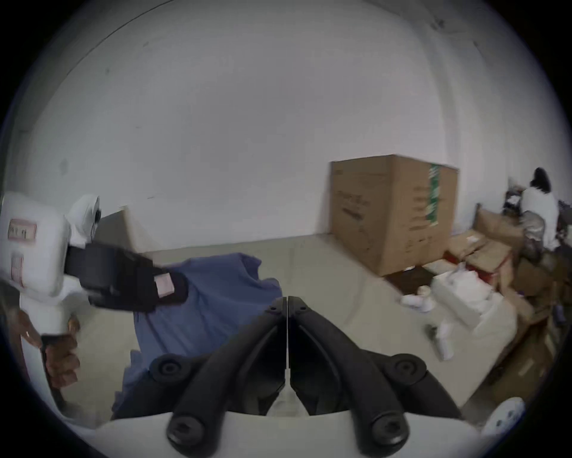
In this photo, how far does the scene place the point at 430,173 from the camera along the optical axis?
50.7 centimetres

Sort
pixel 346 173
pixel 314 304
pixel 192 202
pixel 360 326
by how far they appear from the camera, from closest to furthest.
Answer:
1. pixel 360 326
2. pixel 314 304
3. pixel 346 173
4. pixel 192 202

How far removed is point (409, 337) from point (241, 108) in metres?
1.320

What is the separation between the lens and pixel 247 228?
1085 millimetres

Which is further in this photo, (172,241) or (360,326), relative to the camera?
(172,241)

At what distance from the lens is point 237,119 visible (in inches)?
34.05

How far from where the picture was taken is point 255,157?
957 millimetres

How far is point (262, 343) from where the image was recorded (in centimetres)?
6.5

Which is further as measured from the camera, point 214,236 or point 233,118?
point 214,236

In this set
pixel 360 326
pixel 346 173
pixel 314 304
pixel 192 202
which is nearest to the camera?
pixel 360 326

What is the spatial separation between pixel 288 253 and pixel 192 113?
105.8cm

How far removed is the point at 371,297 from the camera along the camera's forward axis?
52.1 centimetres

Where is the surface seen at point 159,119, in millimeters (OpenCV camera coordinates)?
(-840, -733, 758)

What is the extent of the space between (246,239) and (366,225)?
29.31 inches

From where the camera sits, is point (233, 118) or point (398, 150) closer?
point (233, 118)

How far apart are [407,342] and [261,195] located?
1.013m

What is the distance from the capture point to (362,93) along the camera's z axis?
869mm

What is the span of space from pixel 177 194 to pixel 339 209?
1.039 meters

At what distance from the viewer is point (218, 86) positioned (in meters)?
0.764

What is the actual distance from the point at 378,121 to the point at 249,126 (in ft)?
2.969

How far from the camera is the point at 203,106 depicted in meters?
0.794

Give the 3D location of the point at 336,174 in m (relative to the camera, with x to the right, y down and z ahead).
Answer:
(0.310, -0.334, 0.977)

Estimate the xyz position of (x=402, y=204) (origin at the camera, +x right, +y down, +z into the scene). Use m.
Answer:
(0.438, -0.095, 0.535)
